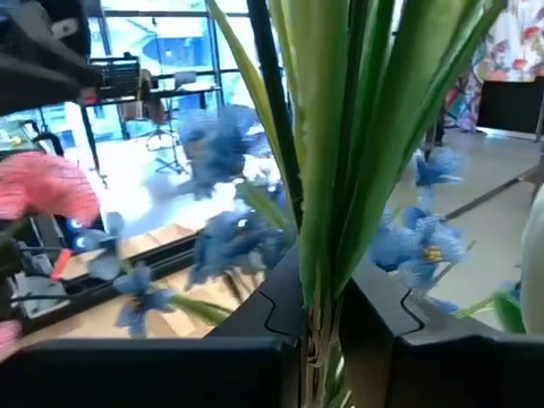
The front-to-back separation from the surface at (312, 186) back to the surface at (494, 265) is 1936 millimetres.
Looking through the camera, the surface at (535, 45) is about 3621 millimetres away.
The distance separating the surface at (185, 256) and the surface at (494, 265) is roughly 1972 millimetres.
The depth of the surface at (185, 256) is 653 millimetres.
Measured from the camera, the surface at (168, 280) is 620 millimetres away.
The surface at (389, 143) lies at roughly 67 millimetres from the camera.
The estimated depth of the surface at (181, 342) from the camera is 36 millimetres.
